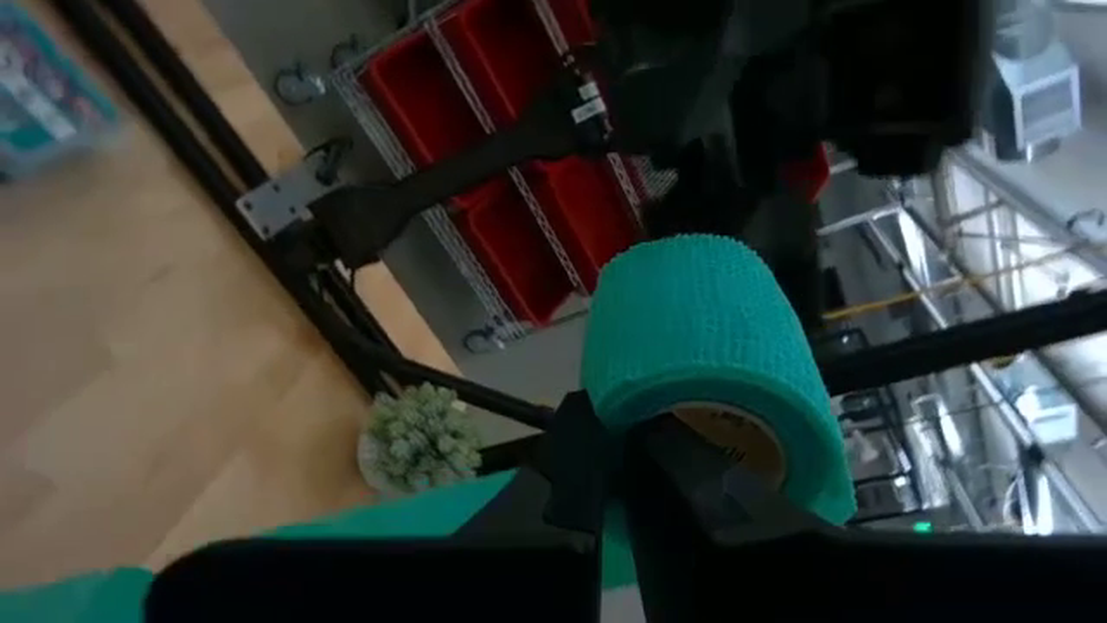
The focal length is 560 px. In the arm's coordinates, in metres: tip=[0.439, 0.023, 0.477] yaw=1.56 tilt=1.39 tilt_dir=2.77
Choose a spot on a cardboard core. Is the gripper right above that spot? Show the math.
Cardboard core: at (748, 438)
Going straight down, the gripper lands at: (608, 414)
Gap right in the picture ≈ 0.002 m
Gap up in the picture ≈ -0.012 m
Picture right, in the arm's axes = (cos(yaw), sin(yaw)) = (cos(1.56), sin(1.56)) = (0.011, 1.000)
Picture up, in the arm's axes = (-sin(yaw), cos(yaw)) = (-1.000, 0.011)
Move = gap right × picture right + gap up × picture up = 0.002 × (0.011, 1.000) + (-0.012) × (-1.000, 0.011) = (0.012, 0.002) m
Target = tip + move = (0.439, 0.023) + (0.012, 0.002) = (0.451, 0.025) m
Distance to move = √(0.012² + 0.002²) = 0.012 m
Lined up (within 0.02 m)? 0.012 < 0.02, so yes
